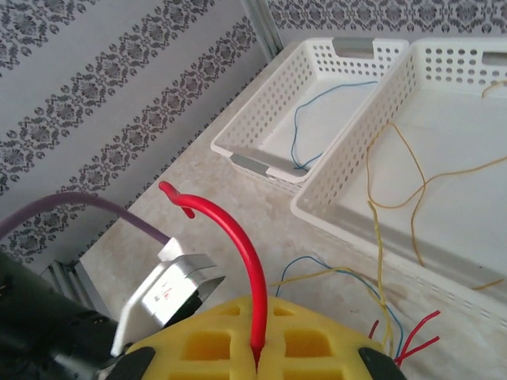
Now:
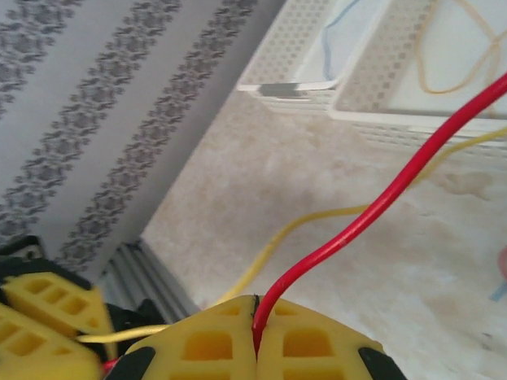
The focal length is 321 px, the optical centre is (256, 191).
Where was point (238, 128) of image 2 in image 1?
[201, 175]
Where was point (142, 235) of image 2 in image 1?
[80, 259]
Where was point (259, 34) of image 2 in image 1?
[235, 84]
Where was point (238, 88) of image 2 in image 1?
[211, 146]
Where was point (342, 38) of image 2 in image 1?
[310, 122]
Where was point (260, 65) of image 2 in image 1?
[235, 129]
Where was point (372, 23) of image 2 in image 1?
[339, 135]
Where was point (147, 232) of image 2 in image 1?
[87, 257]
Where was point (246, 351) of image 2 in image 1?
on the gripper
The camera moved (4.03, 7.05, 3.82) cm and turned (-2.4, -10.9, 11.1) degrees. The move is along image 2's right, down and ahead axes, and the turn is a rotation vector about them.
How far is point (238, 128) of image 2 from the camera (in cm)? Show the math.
In image 1: (201, 175)
Lens distortion: small
With the camera's turn undone = (201, 175) rotated by (2.4, 10.9, -11.1) degrees = (259, 167)
Parallax in y = 167 - 128 = 39 px
Pixels from centre = 167 - 191 = -24 px
Depth = (focal length * move down - pixels from centre * move ahead) / parallax = (321 * 7.05 - (-24) * 3.82) / 39 = (2263.05 - (-91.68)) / 39 = 2354.73 / 39 = 60.4 cm
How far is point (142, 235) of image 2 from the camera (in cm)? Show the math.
In image 1: (80, 259)
Lens distortion: small
With the camera's turn undone = (80, 259) rotated by (2.4, 10.9, -11.1) degrees = (167, 265)
Parallax in y = 265 - 235 = 30 px
Pixels from centre = 265 - 191 = 74 px
Depth = (focal length * move down - pixels from centre * move ahead) / parallax = (321 * 7.05 - 74 * 3.82) / 30 = (2263.05 - 282.68) / 30 = 1980.37 / 30 = 66.0 cm
